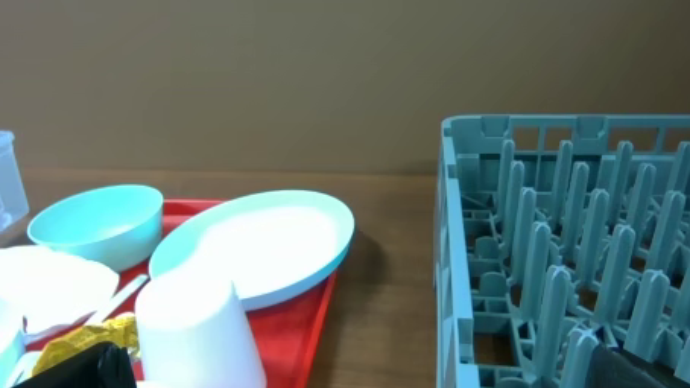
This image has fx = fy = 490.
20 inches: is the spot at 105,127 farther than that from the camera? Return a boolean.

true

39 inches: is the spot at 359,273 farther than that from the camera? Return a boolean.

false

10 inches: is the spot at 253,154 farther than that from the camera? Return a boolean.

true

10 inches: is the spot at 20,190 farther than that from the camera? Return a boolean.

true

